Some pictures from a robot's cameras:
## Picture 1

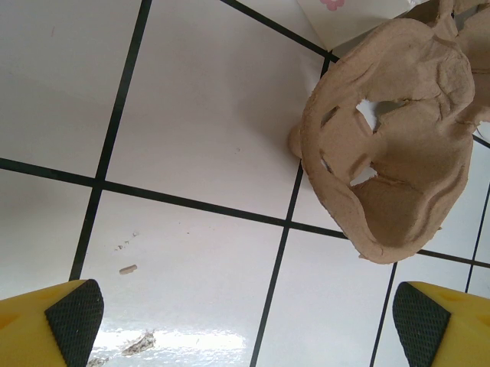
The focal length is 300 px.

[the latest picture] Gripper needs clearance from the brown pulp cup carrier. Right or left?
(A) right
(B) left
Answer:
B
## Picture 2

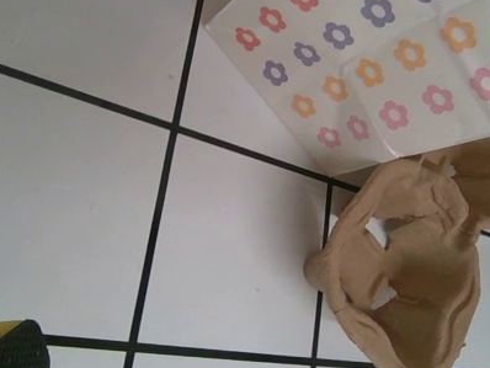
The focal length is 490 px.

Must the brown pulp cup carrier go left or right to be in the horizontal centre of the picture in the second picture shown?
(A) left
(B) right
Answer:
A
